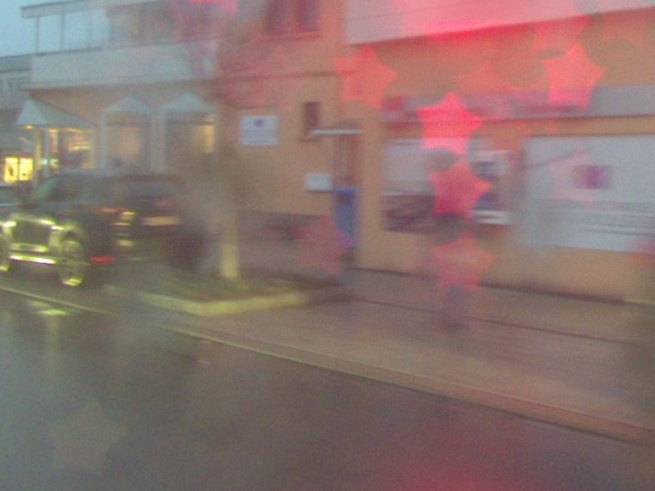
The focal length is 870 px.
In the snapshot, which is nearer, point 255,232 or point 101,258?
point 101,258

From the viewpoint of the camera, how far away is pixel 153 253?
13.1 meters

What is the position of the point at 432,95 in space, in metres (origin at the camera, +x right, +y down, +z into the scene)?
(1.61, -2.23, 13.34)

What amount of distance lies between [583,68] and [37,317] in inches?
291

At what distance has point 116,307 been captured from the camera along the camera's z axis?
11.7 meters

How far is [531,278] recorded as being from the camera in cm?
1193

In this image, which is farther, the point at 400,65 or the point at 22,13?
the point at 22,13

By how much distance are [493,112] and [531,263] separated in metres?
2.16

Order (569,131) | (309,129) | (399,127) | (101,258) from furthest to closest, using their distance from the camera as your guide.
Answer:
(309,129) → (399,127) → (101,258) → (569,131)

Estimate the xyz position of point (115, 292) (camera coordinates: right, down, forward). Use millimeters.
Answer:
(-2922, 609, 13544)

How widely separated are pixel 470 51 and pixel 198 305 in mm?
5284

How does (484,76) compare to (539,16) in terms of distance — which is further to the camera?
(484,76)

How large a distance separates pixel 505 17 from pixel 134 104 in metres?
15.0

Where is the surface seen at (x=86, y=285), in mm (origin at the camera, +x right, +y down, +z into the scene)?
(-3301, 505, 13467)

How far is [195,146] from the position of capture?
22.8 meters

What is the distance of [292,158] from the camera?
21079mm

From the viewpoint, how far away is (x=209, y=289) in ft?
37.7

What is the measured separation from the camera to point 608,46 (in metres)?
10.7

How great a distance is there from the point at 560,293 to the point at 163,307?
498 centimetres

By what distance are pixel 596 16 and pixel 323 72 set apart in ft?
33.9

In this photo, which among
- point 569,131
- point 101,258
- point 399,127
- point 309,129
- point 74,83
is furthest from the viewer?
point 74,83

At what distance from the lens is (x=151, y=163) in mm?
24435

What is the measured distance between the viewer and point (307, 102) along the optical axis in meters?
20.6
